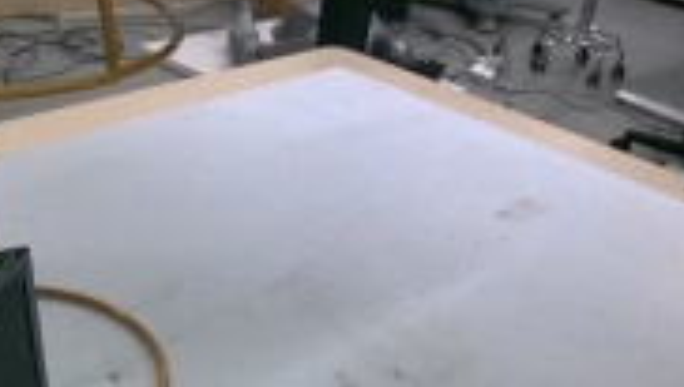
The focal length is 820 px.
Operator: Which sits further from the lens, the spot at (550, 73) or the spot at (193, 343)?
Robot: the spot at (550, 73)
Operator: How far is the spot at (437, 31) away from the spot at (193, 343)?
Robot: roughly 127.0 in
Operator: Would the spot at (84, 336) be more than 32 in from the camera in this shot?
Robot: no
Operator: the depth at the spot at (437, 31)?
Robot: roughly 139.0 in
